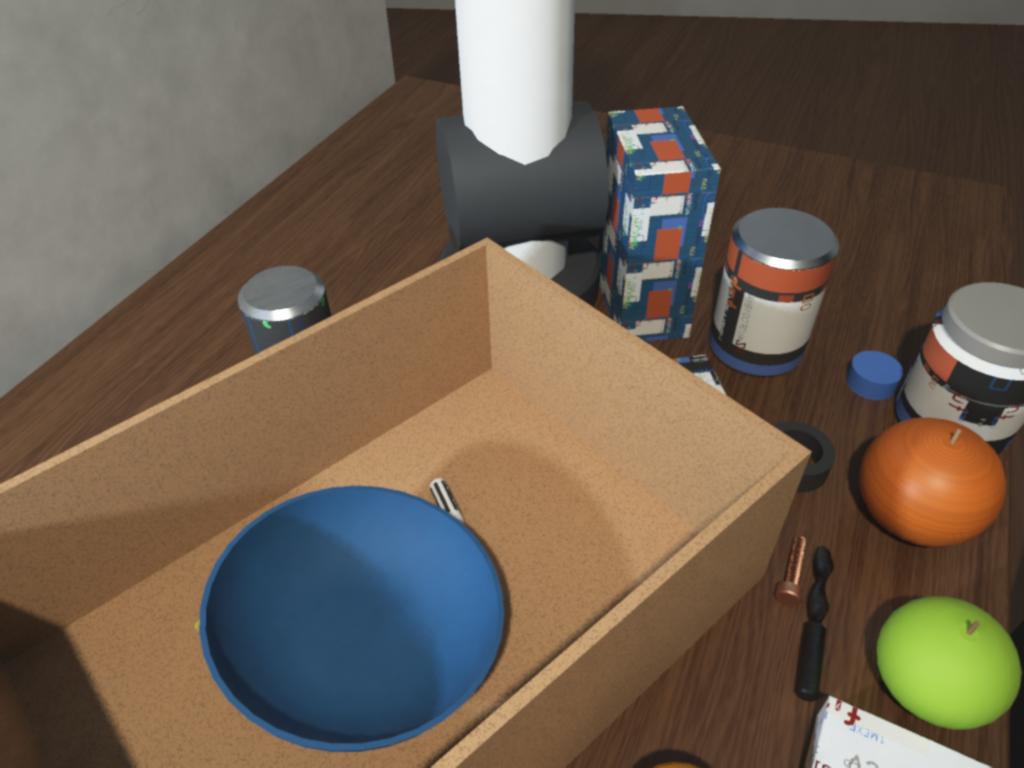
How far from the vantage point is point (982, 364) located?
0.496 meters

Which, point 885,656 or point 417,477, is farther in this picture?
point 417,477

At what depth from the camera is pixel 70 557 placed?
1.458 feet

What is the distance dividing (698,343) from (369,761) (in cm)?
39.7

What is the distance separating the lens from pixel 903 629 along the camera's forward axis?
1.343ft

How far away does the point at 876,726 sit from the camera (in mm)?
397

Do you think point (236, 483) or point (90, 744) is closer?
point (90, 744)

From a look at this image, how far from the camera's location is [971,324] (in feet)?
1.634

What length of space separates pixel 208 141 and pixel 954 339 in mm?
669

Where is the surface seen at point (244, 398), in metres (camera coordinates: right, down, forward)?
(-0.159, 0.009, 0.468)

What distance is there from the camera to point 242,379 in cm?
45.9

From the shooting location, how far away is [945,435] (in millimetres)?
470

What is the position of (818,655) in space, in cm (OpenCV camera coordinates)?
(17.1, 15.2, 44.0)

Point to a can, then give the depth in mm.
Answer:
(771, 290), 552 mm

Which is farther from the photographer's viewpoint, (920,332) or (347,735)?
(920,332)

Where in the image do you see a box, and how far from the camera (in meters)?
(655, 220), 0.562 meters

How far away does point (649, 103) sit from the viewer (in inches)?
106.78

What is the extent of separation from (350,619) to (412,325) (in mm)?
196

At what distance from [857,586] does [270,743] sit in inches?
13.90
